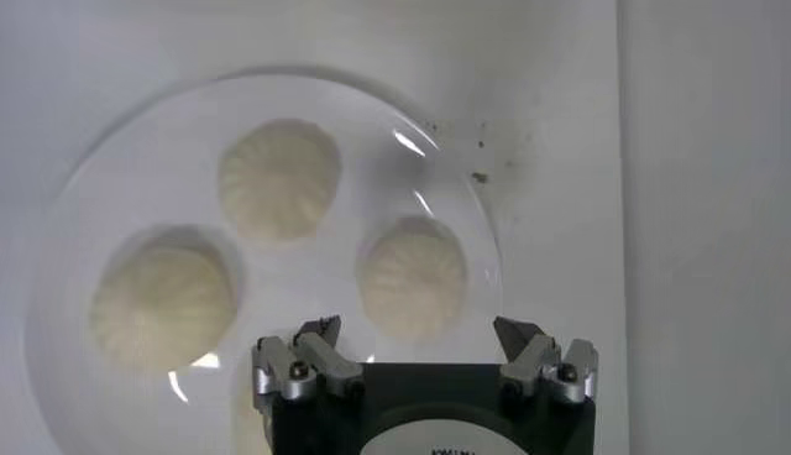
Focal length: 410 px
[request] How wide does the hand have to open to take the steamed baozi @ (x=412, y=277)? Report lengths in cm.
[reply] I'd put it at 9.3 cm.
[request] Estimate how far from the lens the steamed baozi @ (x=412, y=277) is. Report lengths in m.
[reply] Looks like 0.321 m.
